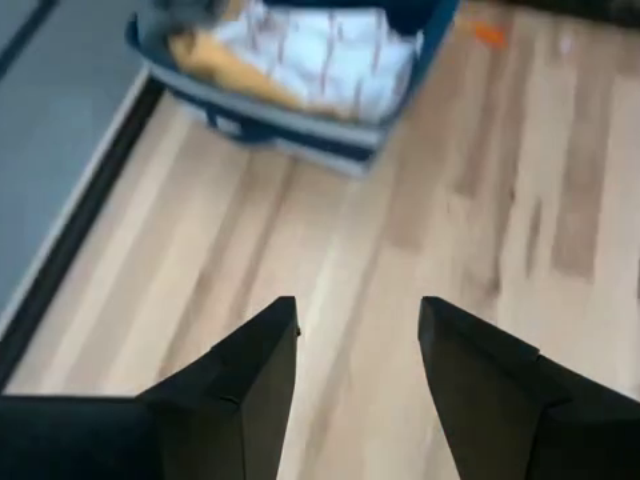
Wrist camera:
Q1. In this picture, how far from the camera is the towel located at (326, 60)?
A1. 47.0 cm

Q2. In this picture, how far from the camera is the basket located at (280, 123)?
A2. 42.4 cm

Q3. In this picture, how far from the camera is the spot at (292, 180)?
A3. 50.5 cm

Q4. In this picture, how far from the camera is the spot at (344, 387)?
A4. 41.7 cm

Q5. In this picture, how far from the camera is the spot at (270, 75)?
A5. 44.2 cm

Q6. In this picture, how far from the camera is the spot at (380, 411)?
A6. 40.9 cm

